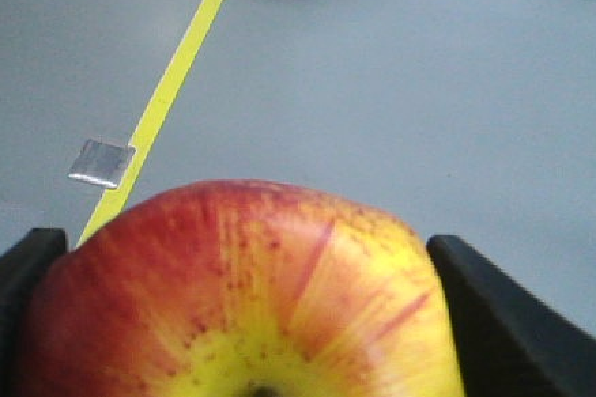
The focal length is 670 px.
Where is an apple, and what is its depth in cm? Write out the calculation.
Location: (242, 318)
Edges: (22, 320), (448, 320)
Apparent span = 448 - 22 = 426 px
Physical span: about 6.2 cm
Distance from the camera = focal length * physical span / apparent span = 670 * 6.2 / 426 = 9.8 cm
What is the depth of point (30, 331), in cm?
9.7
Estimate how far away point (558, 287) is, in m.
1.284
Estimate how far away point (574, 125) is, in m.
1.527
